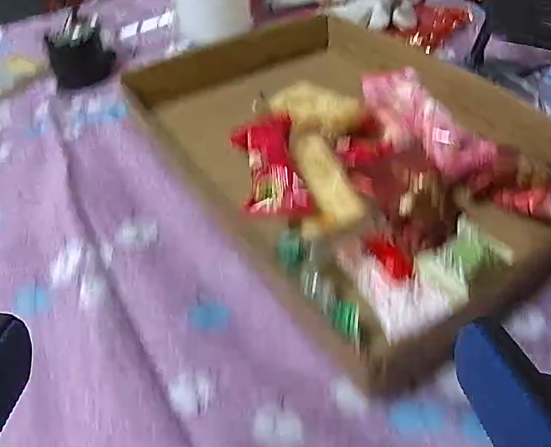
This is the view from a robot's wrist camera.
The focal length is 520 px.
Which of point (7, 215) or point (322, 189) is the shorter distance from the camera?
point (322, 189)

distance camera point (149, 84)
38.9cm

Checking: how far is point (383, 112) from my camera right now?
33.8cm

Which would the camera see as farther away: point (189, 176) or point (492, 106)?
point (492, 106)

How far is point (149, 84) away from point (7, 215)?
15.3cm

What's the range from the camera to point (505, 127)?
32.9cm

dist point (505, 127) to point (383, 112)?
8.8cm

